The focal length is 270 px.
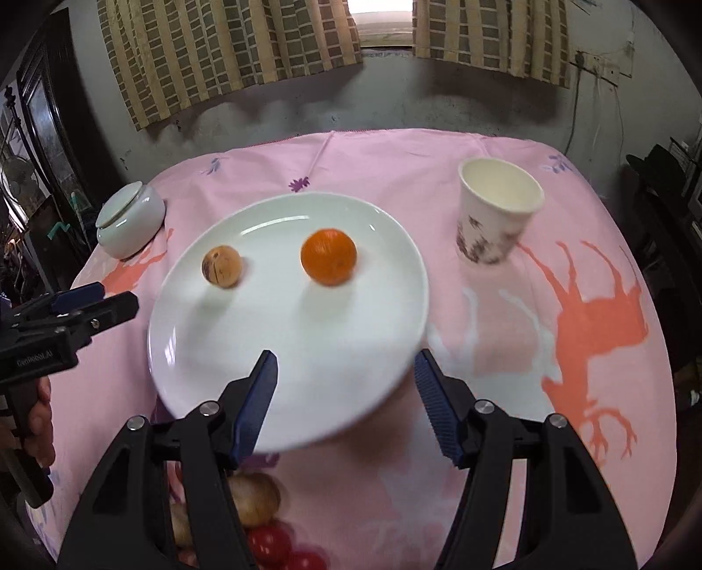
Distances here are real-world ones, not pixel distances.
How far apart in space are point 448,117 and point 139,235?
0.906 meters

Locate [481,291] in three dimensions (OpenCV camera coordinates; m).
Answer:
(0.115, 0.004, 0.214)

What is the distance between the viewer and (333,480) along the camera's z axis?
15.1cm

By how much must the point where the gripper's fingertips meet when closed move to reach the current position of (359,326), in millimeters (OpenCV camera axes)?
(8, -5, 83)

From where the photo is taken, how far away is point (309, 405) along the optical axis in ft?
0.586

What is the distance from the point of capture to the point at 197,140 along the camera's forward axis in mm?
866

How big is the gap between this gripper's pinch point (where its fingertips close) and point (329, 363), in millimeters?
74

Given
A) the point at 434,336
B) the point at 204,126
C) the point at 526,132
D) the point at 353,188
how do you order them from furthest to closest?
the point at 204,126 > the point at 526,132 > the point at 353,188 > the point at 434,336

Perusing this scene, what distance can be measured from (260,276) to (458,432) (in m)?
0.233

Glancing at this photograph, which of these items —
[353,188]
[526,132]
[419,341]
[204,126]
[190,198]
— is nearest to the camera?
[419,341]

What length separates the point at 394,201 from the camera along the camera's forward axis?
11.61 inches

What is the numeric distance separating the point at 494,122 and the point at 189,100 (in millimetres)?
1073

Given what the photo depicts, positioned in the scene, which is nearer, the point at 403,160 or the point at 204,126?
the point at 403,160

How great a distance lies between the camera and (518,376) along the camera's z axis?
16.4cm

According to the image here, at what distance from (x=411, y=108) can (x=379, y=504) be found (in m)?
0.950

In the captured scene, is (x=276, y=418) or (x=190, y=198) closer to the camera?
(x=276, y=418)

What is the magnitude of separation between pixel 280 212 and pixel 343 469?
0.849 feet

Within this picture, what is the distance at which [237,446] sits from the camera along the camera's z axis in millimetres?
62

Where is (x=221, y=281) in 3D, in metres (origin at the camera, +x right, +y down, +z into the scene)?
(-0.121, -0.006, 0.239)

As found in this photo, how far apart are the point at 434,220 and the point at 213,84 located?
0.912m

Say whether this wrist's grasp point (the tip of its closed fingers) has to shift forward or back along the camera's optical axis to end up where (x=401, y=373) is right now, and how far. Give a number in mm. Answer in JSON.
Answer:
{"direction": "forward", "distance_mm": 28}

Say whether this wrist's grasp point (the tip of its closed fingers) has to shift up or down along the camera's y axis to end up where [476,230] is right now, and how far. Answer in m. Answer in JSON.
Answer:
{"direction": "up", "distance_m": 0.081}

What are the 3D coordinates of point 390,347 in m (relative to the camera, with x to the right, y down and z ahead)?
(0.031, 0.044, 0.189)

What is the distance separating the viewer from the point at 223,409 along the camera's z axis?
2.84 inches

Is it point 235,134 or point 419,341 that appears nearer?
point 419,341

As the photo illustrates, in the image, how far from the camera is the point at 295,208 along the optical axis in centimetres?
28.7

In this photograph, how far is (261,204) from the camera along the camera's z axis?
290 millimetres
